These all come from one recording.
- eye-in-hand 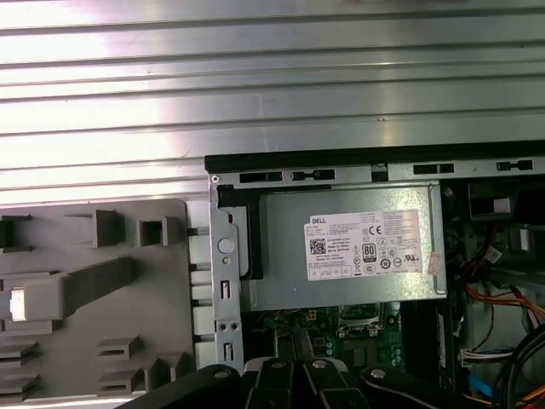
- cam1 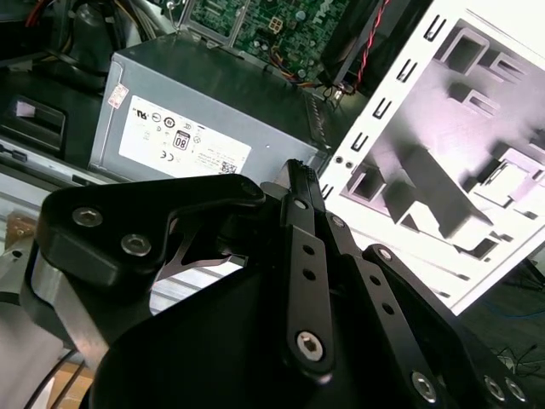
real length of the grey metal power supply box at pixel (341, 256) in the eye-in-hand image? around 120 millimetres
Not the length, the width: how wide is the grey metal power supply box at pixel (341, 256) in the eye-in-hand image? around 75 millimetres
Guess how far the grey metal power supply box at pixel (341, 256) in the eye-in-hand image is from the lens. around 223 millimetres
